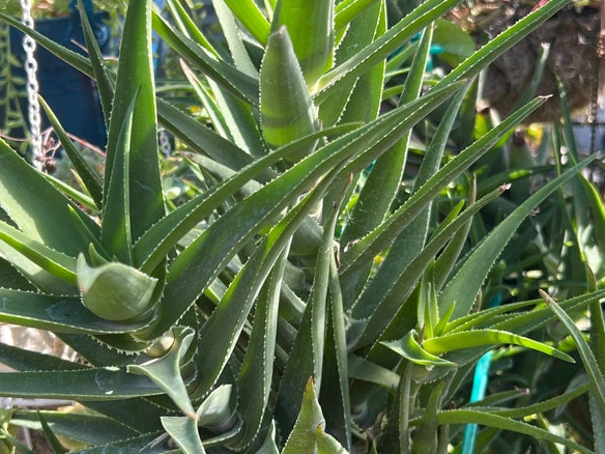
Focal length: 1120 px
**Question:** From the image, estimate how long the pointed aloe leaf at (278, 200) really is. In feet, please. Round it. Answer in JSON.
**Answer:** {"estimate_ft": 1}

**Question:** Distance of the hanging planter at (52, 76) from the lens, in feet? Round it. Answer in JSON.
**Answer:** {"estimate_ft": 7}

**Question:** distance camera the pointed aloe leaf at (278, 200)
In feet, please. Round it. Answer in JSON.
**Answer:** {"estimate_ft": 3}

